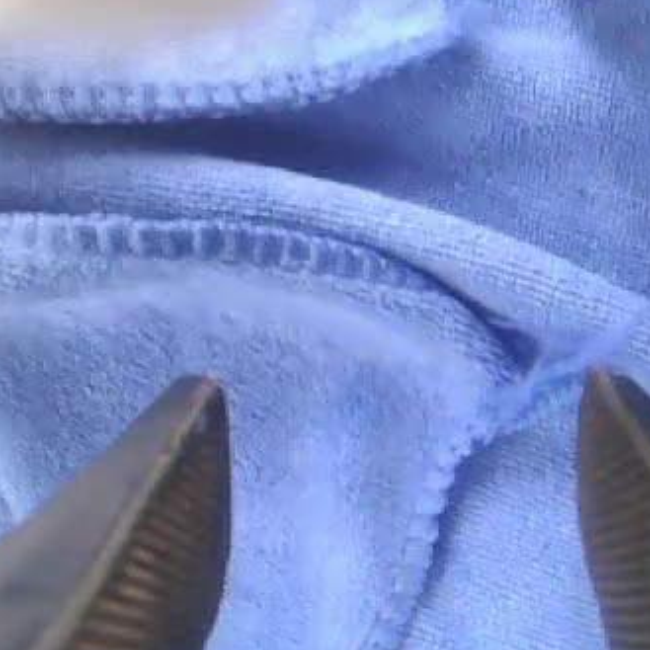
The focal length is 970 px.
The side offset from the fingertips to the stitched hem at pixel 439,487 works out to 0.7 cm right.
Seen from the wrist camera, the stitched hem at pixel 439,487 sits off the gripper axis vertically, at 3.8 cm down.
To be level with the stitched hem at pixel 439,487, the gripper must still advance 4.1 cm.
